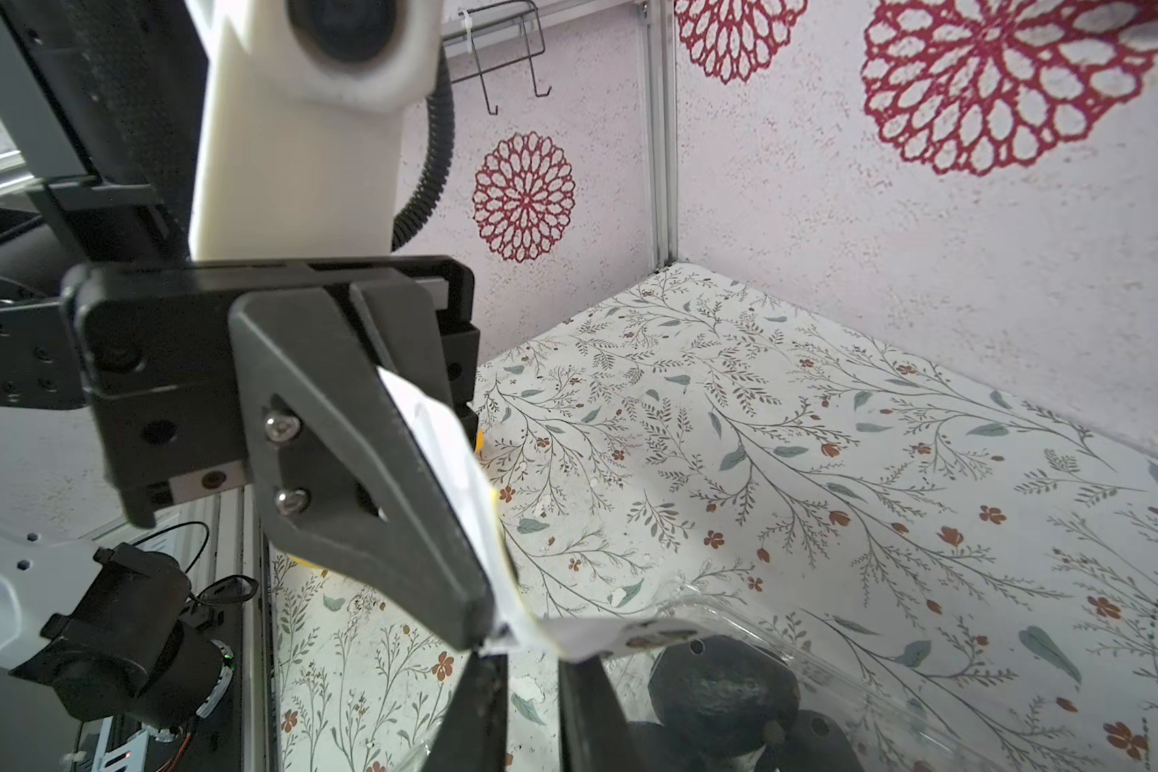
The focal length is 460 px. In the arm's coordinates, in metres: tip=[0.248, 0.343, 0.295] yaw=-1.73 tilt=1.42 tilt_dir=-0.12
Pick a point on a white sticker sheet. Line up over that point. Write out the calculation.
White sticker sheet: pixel (444, 444)
Going straight down, the gripper lands at: (536, 651)
Error right in the image ~ -0.007 m
Error up in the image ~ 0.014 m
Image right, in the arm's axes = (cos(yaw), sin(yaw)) = (cos(-1.73), sin(-1.73)) = (-0.159, -0.987)
Image up, in the arm's axes = (-sin(yaw), cos(yaw)) = (0.987, -0.159)
Move = error right * image right + error up * image up = -0.007 * (-0.159, -0.987) + 0.014 * (0.987, -0.159) = (0.015, 0.005) m
Goal = tip + move = (0.248, 0.343) + (0.015, 0.005) = (0.263, 0.348) m
Distance to move = sqrt(0.015**2 + 0.005**2) = 0.016 m
Lined up already (within 0.02 m)? 0.016 < 0.02, so yes
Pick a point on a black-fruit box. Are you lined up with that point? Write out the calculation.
Black-fruit box: pixel (720, 691)
Going straight down, the gripper lands at: (536, 651)
Error right in the image ~ 0.061 m
Error up in the image ~ 0.073 m, ignoring height (the point only appears below the landing spot because of the viewpoint)
Image right, in the arm's axes = (cos(yaw), sin(yaw)) = (cos(-1.73), sin(-1.73)) = (-0.159, -0.987)
Image up, in the arm's axes = (-sin(yaw), cos(yaw)) = (0.987, -0.159)
Move = error right * image right + error up * image up = 0.061 * (-0.159, -0.987) + 0.073 * (0.987, -0.159) = (0.062, -0.072) m
Goal = tip + move = (0.248, 0.343) + (0.062, -0.072) = (0.310, 0.271) m
Distance to move = sqrt(0.062**2 + (-0.072)**2) = 0.095 m
Lined up (within 0.02 m)? 0.095 >= 0.02, so no
